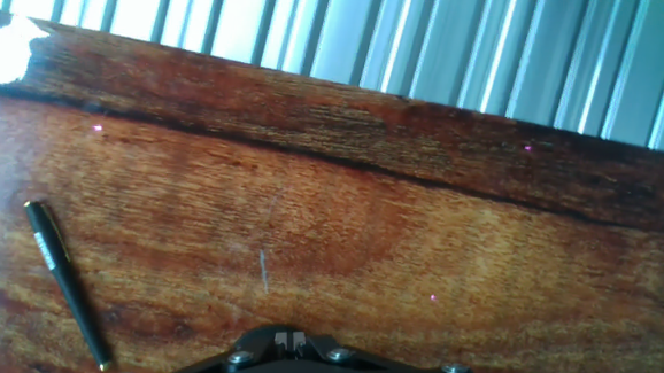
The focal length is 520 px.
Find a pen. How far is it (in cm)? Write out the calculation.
Location: (47, 234)
Edges: (32, 201), (104, 370)
Span in the image = sqrt((104 - 32)**2 + (370 - 201)**2) = 184 px
Physical span ~ 14.2 cm
Depth = focal length * physical span / span in the image = 520 * 14.2 / 184 = 40.1 cm
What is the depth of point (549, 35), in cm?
40.7
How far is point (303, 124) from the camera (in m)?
0.408
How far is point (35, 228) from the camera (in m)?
0.398
